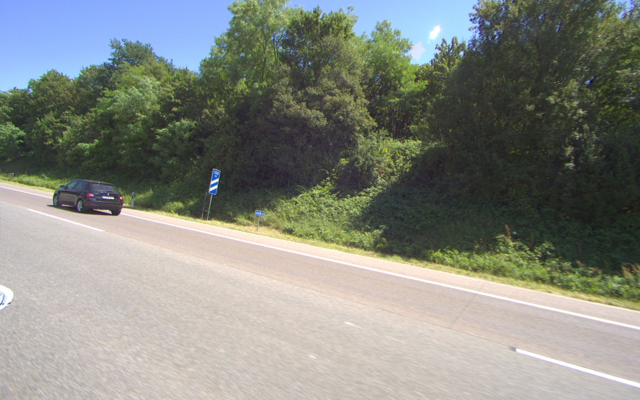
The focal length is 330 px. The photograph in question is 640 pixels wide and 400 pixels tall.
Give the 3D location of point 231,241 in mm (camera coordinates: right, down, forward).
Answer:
(-3285, 1130, 12010)

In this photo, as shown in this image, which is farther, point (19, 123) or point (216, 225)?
point (19, 123)

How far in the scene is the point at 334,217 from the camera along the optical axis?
60.2ft

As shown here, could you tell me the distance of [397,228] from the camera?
16166 millimetres

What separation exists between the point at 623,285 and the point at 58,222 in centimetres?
1846

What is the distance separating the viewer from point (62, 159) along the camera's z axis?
40.1m

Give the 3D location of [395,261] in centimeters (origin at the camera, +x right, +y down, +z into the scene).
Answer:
(277, 191, 1240)

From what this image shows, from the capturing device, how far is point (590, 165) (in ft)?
43.5

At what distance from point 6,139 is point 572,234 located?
234 feet

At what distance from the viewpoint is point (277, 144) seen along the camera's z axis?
2239 cm

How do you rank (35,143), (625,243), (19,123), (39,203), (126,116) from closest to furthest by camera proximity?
1. (625,243)
2. (39,203)
3. (126,116)
4. (35,143)
5. (19,123)

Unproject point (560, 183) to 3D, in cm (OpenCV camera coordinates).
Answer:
(1020, -107, 1404)

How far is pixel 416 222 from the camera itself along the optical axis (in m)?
16.4

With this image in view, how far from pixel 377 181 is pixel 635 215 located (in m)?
11.8

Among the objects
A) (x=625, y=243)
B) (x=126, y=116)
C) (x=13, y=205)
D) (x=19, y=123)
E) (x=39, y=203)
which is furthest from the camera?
(x=19, y=123)

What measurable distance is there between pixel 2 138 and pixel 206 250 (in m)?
61.8

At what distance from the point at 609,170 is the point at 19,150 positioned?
227ft

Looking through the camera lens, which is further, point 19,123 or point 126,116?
point 19,123

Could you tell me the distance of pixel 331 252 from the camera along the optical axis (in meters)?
12.7

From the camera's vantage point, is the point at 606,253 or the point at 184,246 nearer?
the point at 184,246

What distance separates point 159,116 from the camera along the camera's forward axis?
29263mm

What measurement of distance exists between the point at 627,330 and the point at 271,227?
15666 mm

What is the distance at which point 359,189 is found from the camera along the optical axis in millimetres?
20273
